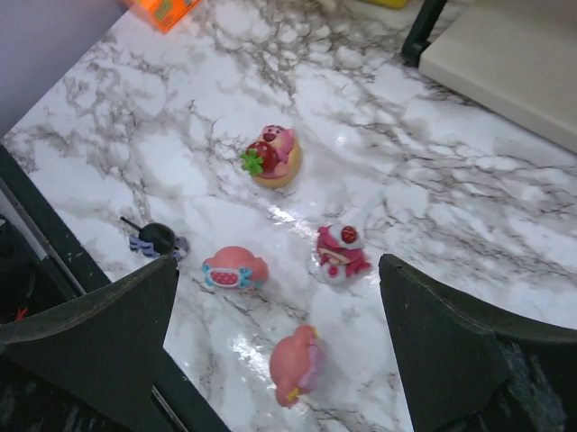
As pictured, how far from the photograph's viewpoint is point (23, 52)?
519mm

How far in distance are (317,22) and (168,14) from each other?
0.221 metres

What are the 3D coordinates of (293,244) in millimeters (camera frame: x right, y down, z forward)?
(2, 26, 343)

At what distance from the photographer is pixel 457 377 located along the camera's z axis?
0.264 feet

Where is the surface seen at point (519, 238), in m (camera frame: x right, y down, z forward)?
(0.190, 0.017, 0.291)

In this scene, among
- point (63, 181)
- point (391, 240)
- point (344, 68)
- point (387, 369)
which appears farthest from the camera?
point (63, 181)

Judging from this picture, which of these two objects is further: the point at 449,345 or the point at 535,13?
the point at 535,13

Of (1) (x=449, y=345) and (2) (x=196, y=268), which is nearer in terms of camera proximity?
(1) (x=449, y=345)

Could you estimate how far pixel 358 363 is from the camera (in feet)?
0.955

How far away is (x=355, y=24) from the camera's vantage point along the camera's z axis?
1.378 feet

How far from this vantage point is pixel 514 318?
0.268 ft

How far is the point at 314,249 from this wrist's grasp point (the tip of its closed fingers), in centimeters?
18.9

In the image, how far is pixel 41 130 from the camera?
0.515 m

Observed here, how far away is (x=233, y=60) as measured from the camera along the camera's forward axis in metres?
0.455

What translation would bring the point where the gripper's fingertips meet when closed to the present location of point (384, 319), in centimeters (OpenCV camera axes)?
(8.5, 6.6, 14.8)

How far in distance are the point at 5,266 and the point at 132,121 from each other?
0.736 ft

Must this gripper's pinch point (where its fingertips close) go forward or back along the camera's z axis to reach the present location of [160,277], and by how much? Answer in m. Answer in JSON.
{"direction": "back", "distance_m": 0.019}

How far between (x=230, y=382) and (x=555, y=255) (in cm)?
29.3

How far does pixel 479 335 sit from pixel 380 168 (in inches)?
11.37

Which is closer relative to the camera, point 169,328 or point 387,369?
point 387,369

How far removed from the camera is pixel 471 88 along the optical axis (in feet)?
1.077

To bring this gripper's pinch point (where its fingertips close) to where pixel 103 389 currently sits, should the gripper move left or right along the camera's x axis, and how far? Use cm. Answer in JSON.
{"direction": "left", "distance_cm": 4.2}

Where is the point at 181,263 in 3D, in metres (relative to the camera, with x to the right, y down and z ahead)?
(-0.114, 0.048, 0.370)

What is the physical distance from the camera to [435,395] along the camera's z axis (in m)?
0.093

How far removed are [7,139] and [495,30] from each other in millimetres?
658

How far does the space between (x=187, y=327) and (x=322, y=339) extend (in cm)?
13.4

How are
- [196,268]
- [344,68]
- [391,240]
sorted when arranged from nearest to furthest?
[391,240]
[196,268]
[344,68]
